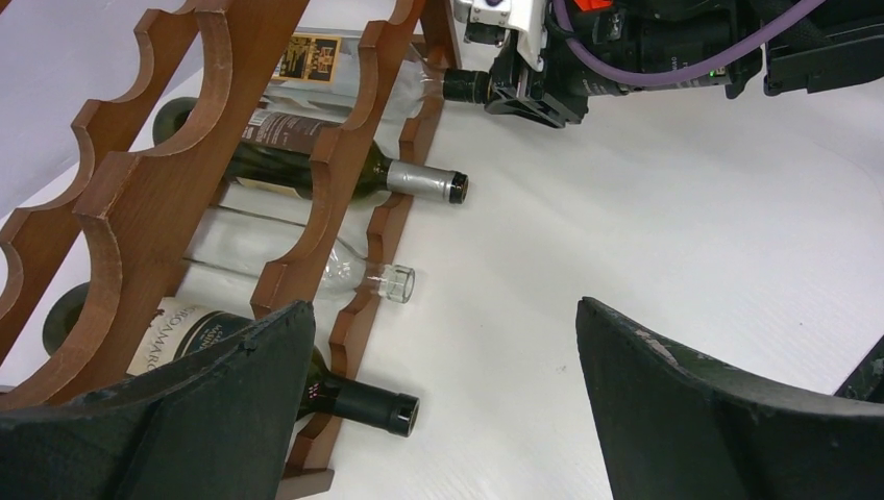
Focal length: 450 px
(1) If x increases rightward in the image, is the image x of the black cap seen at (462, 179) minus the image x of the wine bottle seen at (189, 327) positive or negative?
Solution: positive
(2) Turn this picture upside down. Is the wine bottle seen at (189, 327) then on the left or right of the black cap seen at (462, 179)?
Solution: right
